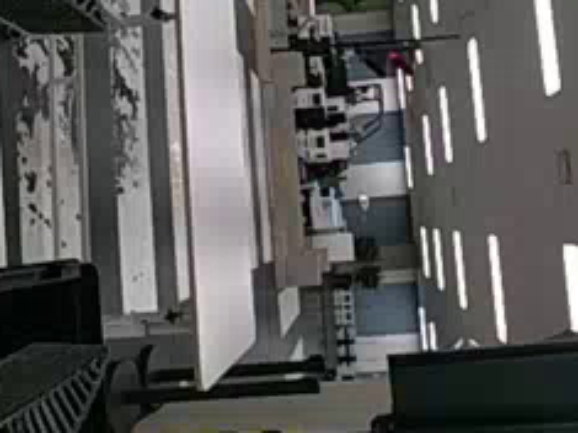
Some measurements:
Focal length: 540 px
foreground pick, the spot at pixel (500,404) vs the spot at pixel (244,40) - The spot at pixel (500,404)
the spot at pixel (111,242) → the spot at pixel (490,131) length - 4.73 m
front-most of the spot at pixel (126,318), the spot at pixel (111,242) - The spot at pixel (126,318)
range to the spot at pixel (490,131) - 5.86 m
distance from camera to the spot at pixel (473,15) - 6.02 m
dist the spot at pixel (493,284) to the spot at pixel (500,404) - 5.14 m
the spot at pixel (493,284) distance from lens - 6.30 m
